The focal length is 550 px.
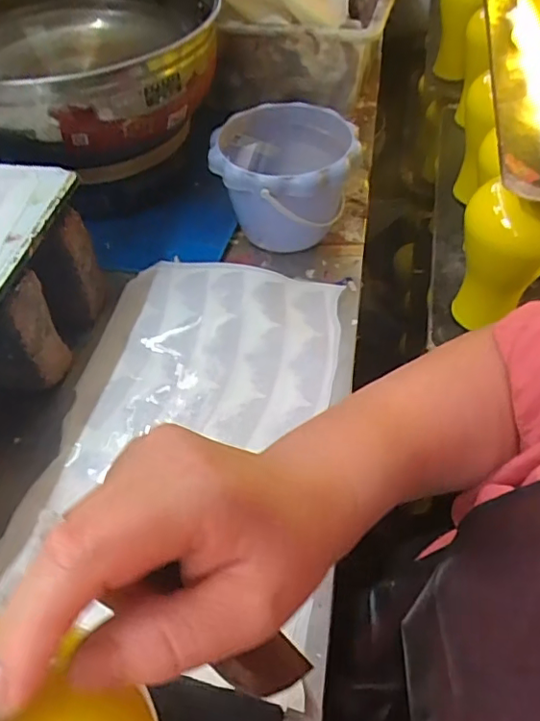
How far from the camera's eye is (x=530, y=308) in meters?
0.35

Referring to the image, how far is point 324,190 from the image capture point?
569mm

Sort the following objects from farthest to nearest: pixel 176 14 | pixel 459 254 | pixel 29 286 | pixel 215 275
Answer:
pixel 459 254 → pixel 176 14 → pixel 215 275 → pixel 29 286

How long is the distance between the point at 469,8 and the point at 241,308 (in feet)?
2.82

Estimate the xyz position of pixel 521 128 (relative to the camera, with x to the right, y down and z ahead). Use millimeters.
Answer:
(248, -229, 540)

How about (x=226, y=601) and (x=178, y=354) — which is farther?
(x=178, y=354)

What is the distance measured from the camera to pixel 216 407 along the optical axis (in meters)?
0.51

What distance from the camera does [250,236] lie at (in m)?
0.66

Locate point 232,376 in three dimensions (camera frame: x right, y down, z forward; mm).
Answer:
(-37, 15, 527)

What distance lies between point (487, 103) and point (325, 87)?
273 mm

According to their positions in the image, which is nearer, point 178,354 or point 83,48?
point 178,354

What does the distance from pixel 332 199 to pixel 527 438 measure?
0.36 meters

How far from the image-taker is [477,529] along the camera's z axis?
10.89 inches

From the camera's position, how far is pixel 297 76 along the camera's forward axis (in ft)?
2.82

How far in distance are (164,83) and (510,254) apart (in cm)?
37.9

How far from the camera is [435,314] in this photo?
2.250ft

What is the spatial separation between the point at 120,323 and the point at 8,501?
0.20m

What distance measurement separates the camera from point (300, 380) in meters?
0.53

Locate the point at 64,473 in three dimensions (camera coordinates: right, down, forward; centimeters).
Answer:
(-17.2, 9.5, 45.9)

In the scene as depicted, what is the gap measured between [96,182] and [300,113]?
10.01 inches

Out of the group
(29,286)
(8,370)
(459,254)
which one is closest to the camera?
(29,286)

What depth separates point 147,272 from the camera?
2.042 feet

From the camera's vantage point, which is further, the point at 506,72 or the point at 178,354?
the point at 506,72
